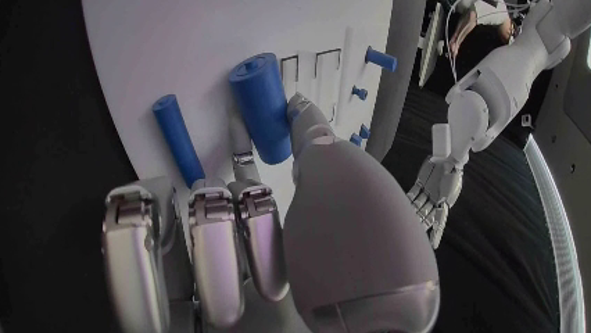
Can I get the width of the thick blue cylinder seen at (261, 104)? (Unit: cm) 3 centimeters
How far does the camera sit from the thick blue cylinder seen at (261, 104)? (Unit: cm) 12 centimeters
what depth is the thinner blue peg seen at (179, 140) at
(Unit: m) 0.10 meters
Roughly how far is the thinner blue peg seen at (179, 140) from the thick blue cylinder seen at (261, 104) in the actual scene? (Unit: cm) 5 centimeters
